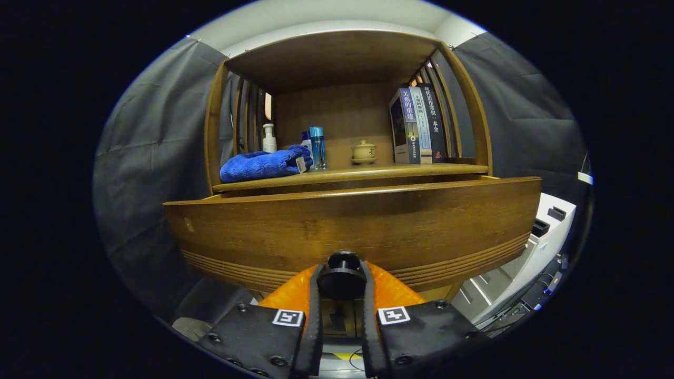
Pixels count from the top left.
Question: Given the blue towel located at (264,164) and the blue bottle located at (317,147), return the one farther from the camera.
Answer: the blue bottle

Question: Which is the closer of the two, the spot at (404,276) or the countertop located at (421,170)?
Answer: Looks like the spot at (404,276).

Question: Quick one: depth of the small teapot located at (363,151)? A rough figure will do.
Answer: That's 50 centimetres.

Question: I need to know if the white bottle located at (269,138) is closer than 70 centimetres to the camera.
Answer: Yes

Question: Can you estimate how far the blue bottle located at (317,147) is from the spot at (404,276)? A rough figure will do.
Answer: Around 45 centimetres.

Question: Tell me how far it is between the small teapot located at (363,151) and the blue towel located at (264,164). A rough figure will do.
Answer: Around 31 centimetres.

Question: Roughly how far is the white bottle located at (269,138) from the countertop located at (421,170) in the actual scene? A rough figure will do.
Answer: I'd say 46 centimetres.

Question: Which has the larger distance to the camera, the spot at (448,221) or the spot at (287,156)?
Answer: I think the spot at (287,156).

